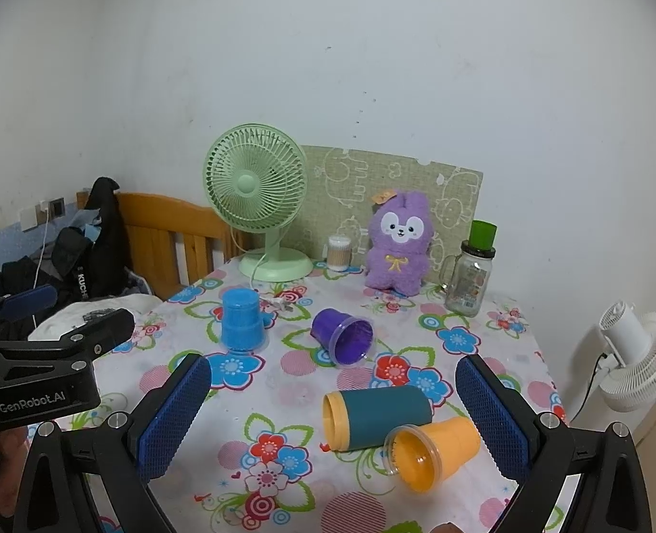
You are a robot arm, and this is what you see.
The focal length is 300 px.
Input: Could you estimate how far the blue cup at (242, 321) is from the camera (cm)?
Output: 38.9 cm.
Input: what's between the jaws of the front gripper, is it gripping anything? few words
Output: nothing gripped
Input: In terms of distance to the camera, which is greater: the teal cup at (378, 417) or the orange cup at (433, 450)?
Output: The teal cup.
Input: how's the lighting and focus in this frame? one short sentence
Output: The scene is evenly lit and mostly in clear focus.
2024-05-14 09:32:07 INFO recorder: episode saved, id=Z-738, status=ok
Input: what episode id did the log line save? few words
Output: Z-738
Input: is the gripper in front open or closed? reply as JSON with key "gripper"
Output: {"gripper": "open"}
Input: Could you check if point (238, 450) is closer to the camera than 20 cm? Write 1 for yes and 0 for no.
Output: 0
